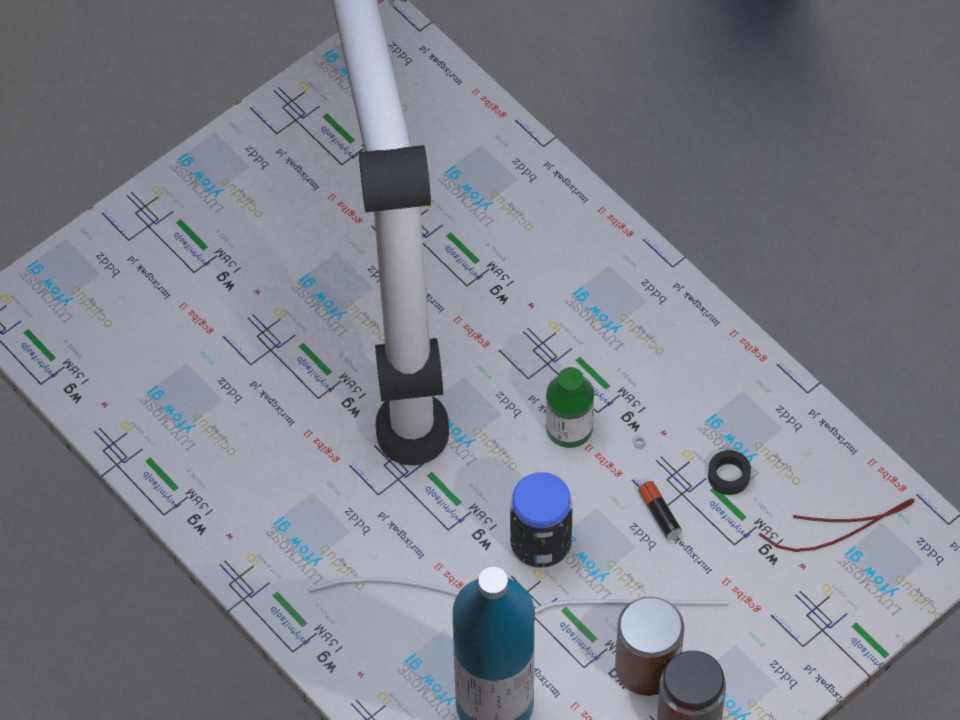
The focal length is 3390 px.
width of the bottle seen at (x=569, y=408) (m):
0.05
the roll of tape width (m):
0.05
real distance the jar seen at (x=692, y=688) to the roll of tape seen at (x=732, y=460) (m):
0.35
measured depth of the bottle seen at (x=569, y=408) (m):
3.90
